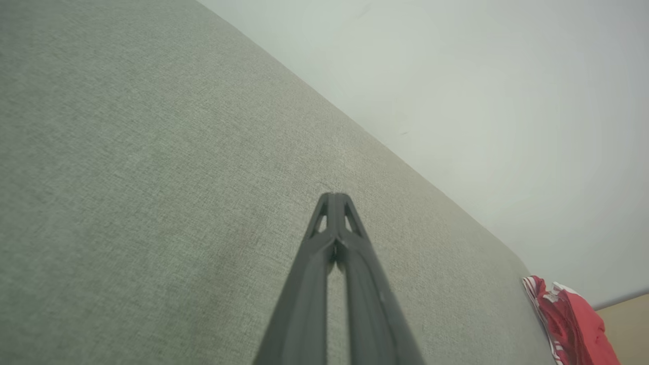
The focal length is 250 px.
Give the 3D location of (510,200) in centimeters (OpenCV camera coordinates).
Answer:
(58.6, 2.3, 74.8)

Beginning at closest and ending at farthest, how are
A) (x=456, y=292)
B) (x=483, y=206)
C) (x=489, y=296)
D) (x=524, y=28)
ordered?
1. (x=456, y=292)
2. (x=489, y=296)
3. (x=524, y=28)
4. (x=483, y=206)

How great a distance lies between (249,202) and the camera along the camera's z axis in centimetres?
19.2

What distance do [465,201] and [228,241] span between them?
79.2 cm

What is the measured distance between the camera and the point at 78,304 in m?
0.107

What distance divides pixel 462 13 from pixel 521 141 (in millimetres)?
366

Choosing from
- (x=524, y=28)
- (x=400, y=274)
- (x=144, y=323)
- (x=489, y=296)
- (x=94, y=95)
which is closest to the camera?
(x=144, y=323)

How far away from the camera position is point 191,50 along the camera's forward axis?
260mm

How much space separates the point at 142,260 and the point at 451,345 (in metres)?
0.283

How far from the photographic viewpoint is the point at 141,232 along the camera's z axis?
13.8 cm

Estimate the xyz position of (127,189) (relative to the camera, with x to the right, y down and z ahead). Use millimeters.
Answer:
(-121, -2, 144)

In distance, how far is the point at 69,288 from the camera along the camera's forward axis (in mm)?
107

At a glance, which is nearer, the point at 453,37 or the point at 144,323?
the point at 144,323

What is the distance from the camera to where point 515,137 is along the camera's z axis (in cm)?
62.4

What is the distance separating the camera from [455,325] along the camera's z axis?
0.859 feet

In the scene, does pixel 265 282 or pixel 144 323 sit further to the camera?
pixel 265 282

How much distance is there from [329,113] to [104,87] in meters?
0.278

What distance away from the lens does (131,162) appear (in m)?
0.154

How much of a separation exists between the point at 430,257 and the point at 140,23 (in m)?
0.418

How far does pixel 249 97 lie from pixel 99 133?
0.492 feet

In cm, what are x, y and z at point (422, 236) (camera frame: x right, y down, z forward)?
(12.9, 5.8, 31.9)

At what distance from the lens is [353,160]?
12.82 inches

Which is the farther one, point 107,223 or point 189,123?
point 189,123
